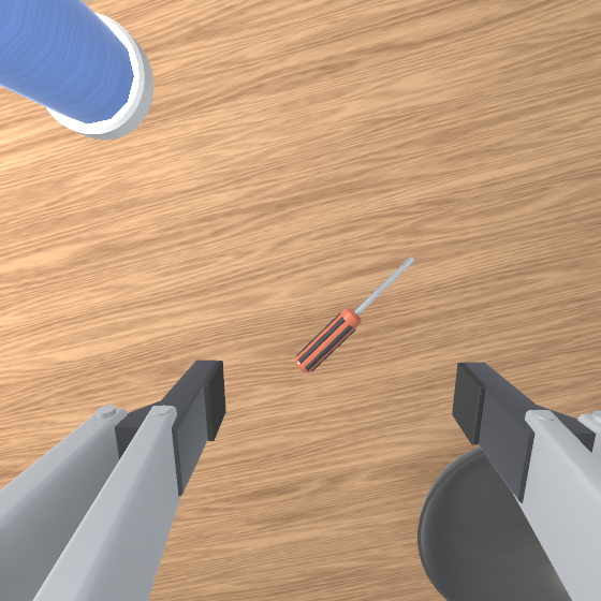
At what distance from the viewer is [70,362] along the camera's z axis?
1.164 feet

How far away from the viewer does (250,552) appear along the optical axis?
14.81 inches

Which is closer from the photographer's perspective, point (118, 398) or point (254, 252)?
point (254, 252)

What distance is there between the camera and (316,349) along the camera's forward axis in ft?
1.053

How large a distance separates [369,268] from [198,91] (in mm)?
206

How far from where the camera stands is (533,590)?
33.3cm

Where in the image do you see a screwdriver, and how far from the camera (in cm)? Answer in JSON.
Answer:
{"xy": [339, 328], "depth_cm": 31.7}

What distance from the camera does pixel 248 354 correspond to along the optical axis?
1.129 feet

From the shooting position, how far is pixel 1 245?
1.118 ft

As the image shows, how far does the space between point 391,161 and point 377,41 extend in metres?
0.093

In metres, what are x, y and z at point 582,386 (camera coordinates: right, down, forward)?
(0.249, 0.076, 0.332)

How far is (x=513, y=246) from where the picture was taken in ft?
1.039

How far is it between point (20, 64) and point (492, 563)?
0.518 meters

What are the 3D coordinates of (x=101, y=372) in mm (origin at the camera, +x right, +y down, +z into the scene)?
(-188, 68, 355)

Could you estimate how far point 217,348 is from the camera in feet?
1.131

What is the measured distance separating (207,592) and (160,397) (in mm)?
215

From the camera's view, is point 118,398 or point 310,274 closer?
point 310,274

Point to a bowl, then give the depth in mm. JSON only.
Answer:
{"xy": [482, 539], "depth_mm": 355}
